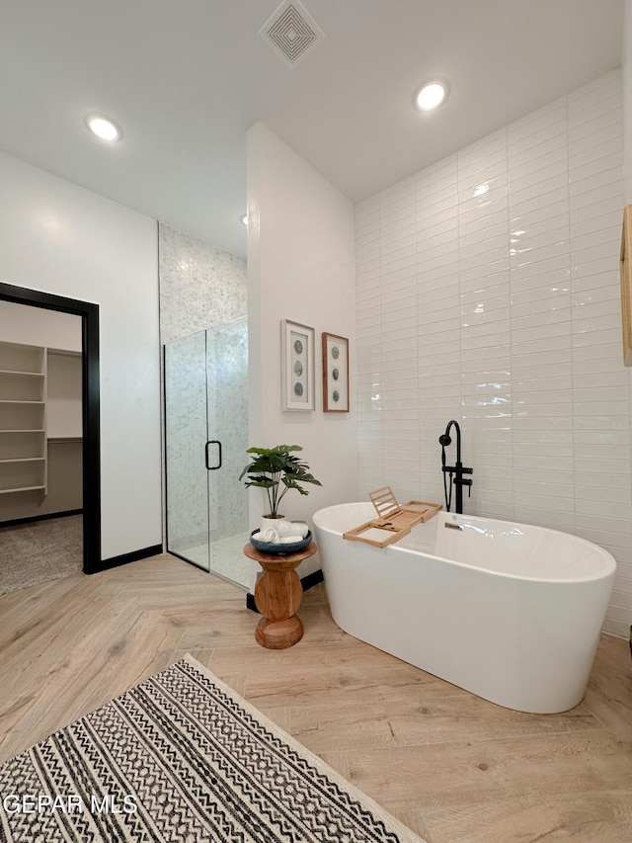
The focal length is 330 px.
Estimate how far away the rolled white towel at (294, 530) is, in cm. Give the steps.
Endpoints: (277, 531), (309, 531)
True size ~ 17.5 cm
Size in pixels = 309 - 277 = 32 px
Depth = focal length * true size / size in pixels = 330 * 17.5 / 32 = 180.5 cm
